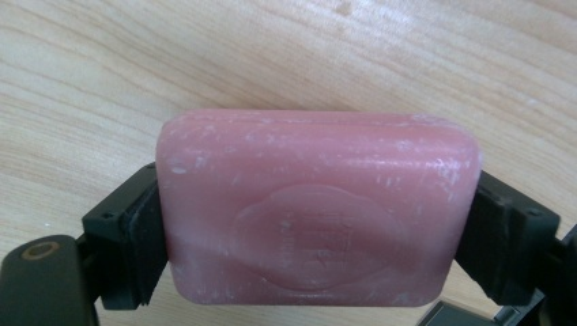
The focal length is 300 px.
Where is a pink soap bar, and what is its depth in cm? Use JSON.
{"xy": [317, 200], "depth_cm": 6.5}
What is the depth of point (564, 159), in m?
0.12
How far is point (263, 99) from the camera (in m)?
0.11
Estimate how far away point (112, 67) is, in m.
0.10
